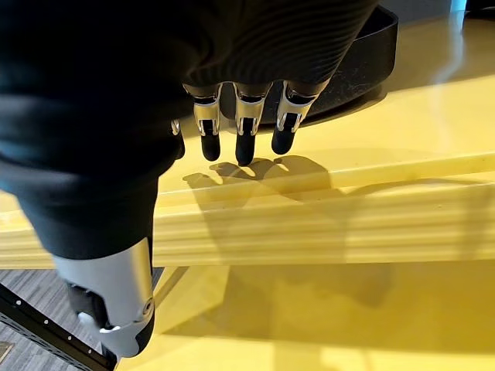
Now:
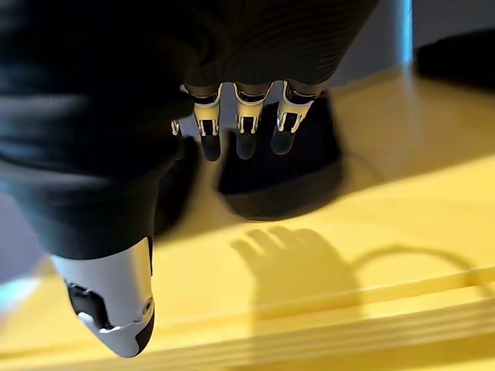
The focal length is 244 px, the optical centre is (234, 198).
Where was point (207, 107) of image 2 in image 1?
on the gripper
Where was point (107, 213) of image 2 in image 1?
on the gripper
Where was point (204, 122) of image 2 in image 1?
on the gripper
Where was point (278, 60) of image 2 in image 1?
on the gripper
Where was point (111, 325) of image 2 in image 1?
on the gripper
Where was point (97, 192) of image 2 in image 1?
on the gripper
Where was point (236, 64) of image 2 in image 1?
on the gripper
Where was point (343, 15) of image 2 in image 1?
on the gripper
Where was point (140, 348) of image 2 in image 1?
on the gripper
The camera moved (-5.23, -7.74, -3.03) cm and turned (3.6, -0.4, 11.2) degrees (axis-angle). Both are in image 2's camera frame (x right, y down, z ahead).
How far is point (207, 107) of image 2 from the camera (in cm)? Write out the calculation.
Same point in image 1: it moves with the camera, so can't triangulate
Depth by eye ≈ 15.2 cm
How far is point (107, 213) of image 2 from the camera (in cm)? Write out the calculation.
Same point in image 1: it moves with the camera, so can't triangulate
Depth by eye ≈ 6.1 cm
